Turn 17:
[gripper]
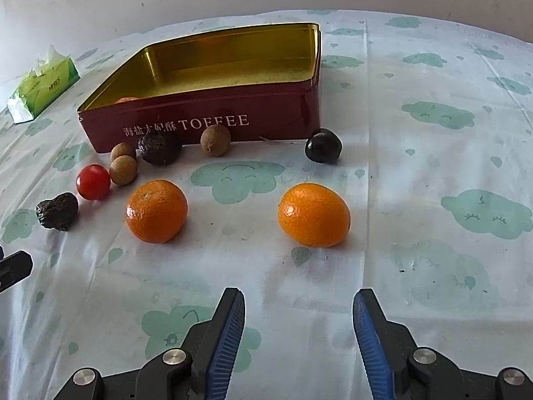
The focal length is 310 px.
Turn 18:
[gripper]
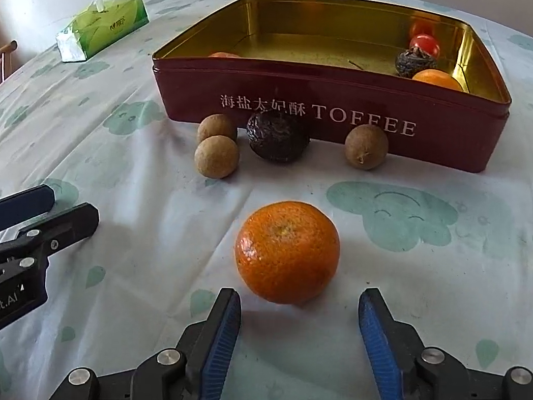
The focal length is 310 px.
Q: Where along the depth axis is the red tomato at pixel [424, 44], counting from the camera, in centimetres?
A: About 24.3 centimeters
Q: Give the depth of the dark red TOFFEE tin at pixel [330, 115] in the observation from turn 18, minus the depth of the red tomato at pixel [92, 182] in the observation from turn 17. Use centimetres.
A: -3.5 centimeters
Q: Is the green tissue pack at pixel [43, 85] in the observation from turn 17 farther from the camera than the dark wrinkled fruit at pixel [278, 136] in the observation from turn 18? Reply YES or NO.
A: YES
